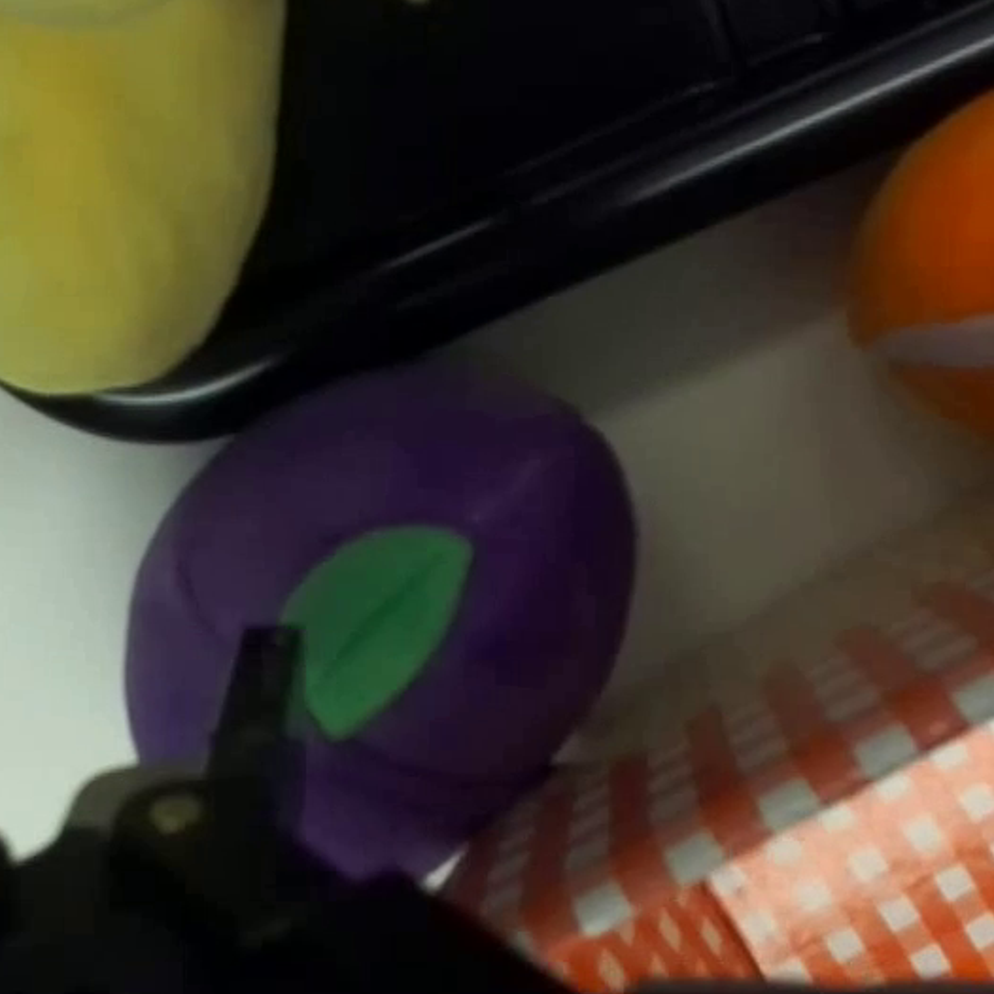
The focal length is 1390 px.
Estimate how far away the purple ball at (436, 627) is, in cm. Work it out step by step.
Actual size ≈ 6.4 cm
Opposite edges: (185, 487), (589, 713)
Size in pixels = √((589 - 185)² + (713 - 487)²) = 463 px
Distance = focal length · actual size / size in pixels = 1390 · 6.4 / 463 = 19.2 cm
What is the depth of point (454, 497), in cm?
17.8
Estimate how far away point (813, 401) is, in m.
0.23
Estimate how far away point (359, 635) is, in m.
0.17
